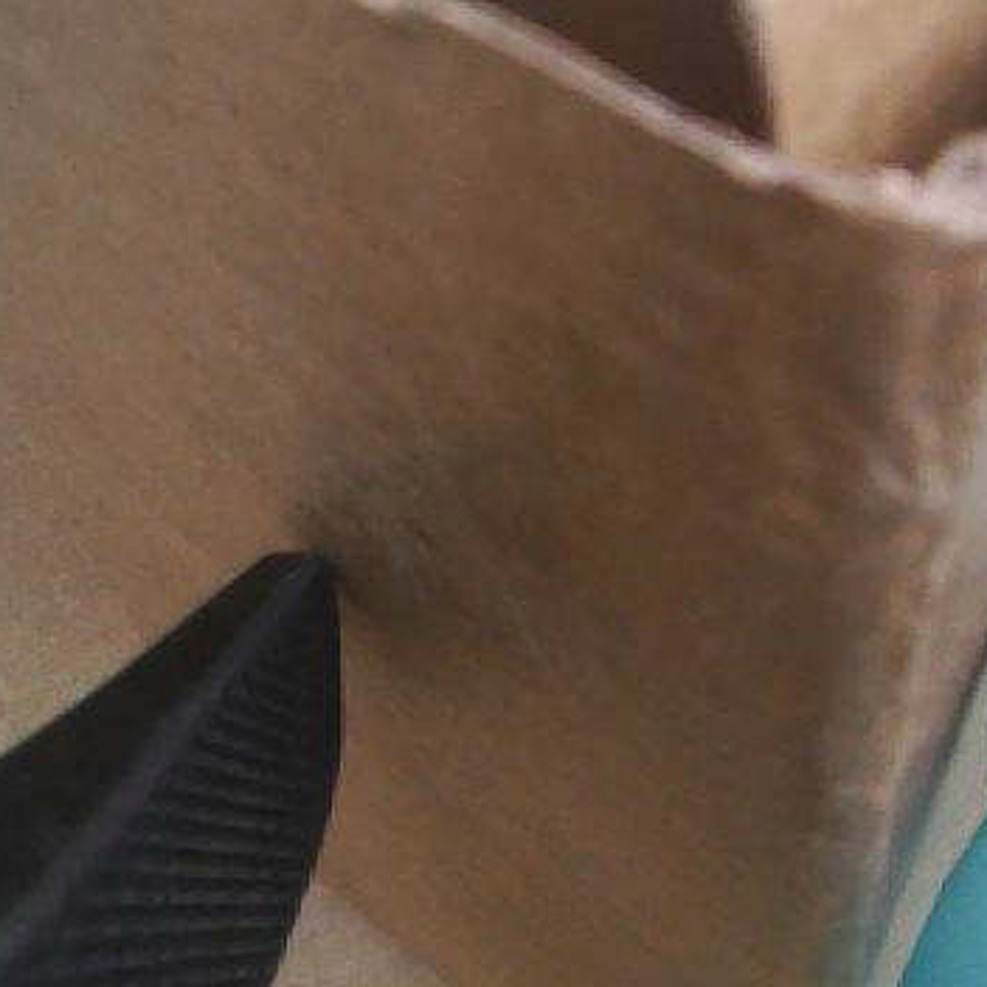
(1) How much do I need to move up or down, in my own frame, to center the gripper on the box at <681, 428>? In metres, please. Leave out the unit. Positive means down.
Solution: -0.040
